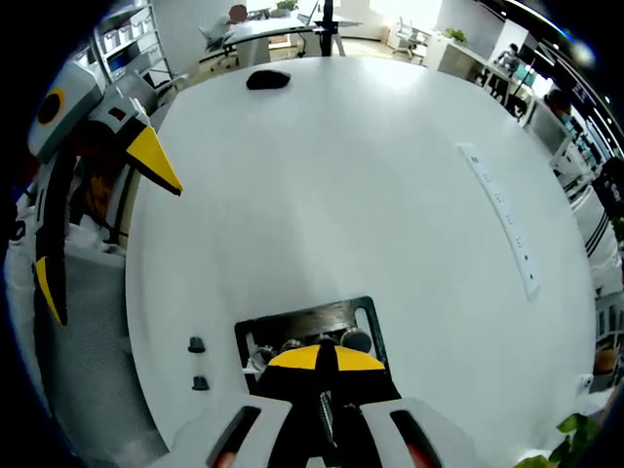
the spot at pixel 477,213 depth: 243 millimetres
nearer item, the spot at pixel 177,152 vs the spot at pixel 423,386: the spot at pixel 423,386
distance the spot at pixel 466,336 to the spot at pixel 477,213: 179 millimetres
the spot at pixel 479,358 depth (from camera): 174 millimetres
greater camera distance (the spot at pixel 386,323, the spot at pixel 252,365): the spot at pixel 386,323
the spot at pixel 466,336 depth estimate: 185 millimetres
the spot at pixel 177,152 to the spot at pixel 386,323 straight line: 400 millimetres
the spot at pixel 479,358 → the spot at pixel 423,386 length: 87 millimetres
